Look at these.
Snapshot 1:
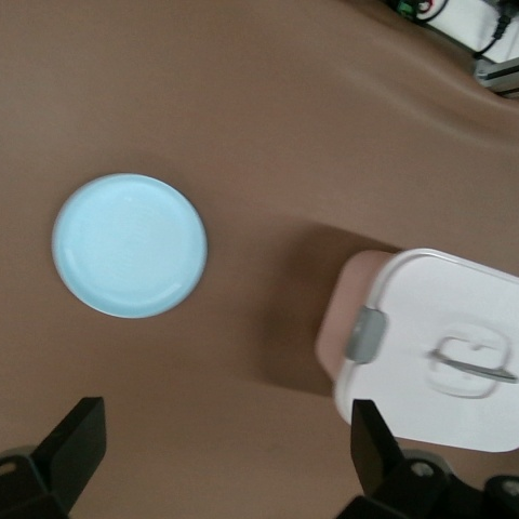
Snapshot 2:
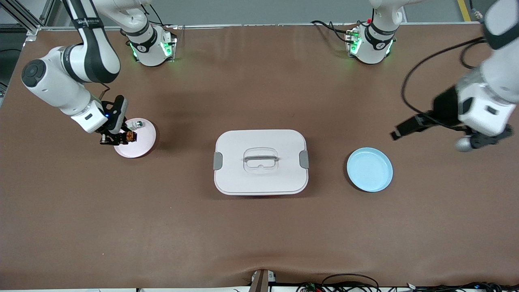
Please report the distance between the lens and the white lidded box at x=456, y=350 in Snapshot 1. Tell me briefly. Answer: I'd say 52.5 cm.
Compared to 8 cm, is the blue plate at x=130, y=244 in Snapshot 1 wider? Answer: Yes
